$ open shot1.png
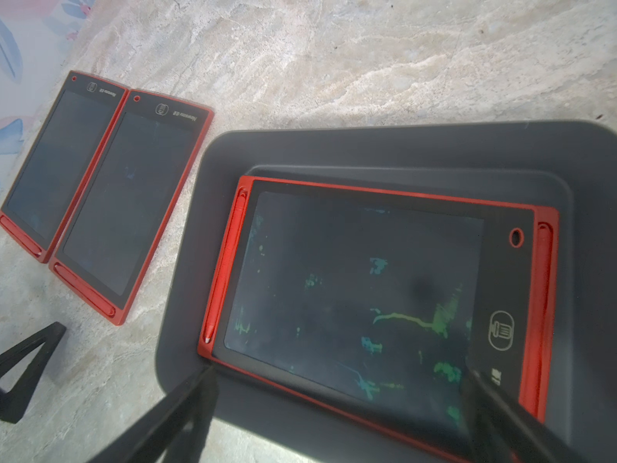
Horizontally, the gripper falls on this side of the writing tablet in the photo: right
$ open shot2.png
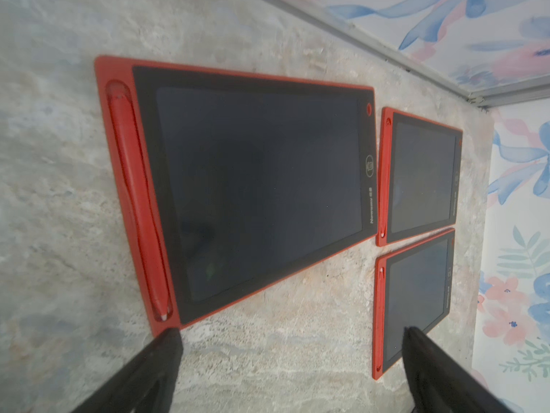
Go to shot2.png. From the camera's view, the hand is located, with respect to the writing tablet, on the left.
